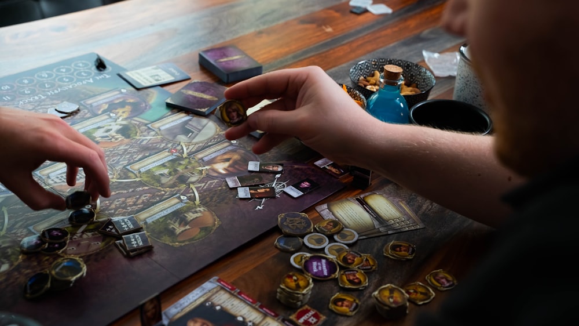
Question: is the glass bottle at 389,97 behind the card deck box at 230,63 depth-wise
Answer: No.

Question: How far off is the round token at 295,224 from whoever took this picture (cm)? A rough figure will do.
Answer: 88

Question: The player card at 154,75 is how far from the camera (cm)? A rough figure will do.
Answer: 113

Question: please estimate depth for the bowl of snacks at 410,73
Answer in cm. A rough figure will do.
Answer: 111

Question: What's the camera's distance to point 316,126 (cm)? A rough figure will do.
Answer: 89

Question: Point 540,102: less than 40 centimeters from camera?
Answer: No.

